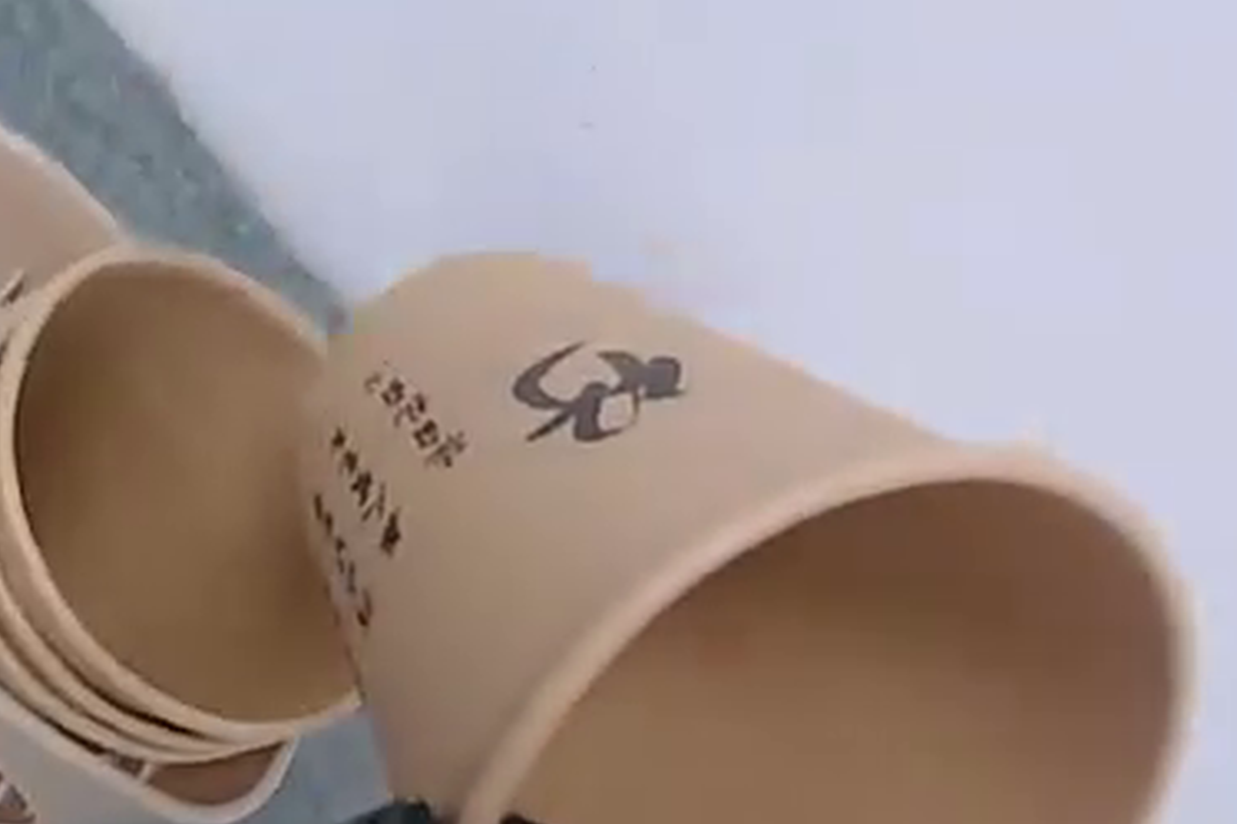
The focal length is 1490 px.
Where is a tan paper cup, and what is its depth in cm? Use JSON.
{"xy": [137, 425], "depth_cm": 25.7}
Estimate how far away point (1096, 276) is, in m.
0.441
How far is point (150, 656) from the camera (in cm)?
25.7
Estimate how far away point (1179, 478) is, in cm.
48.2
